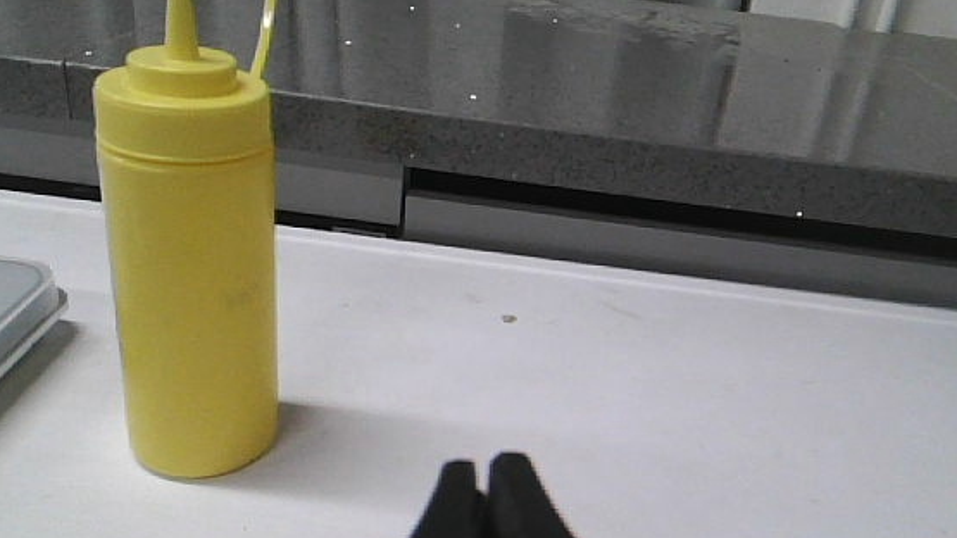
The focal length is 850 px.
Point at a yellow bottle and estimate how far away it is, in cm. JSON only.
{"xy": [185, 145], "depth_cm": 29.3}
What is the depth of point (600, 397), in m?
0.448
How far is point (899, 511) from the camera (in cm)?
39.0
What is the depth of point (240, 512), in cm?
34.5
